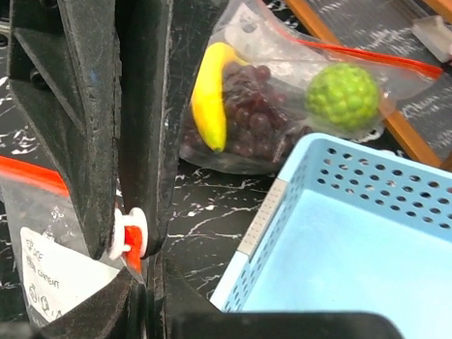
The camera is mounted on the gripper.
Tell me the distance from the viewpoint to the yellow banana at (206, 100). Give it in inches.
15.8 inches
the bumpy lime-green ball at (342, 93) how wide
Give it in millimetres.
75 millimetres
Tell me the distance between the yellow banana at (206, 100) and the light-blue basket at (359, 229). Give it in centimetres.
20.7 centimetres
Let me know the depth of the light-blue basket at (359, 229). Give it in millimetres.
389 millimetres
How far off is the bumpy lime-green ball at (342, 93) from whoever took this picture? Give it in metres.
0.393 metres
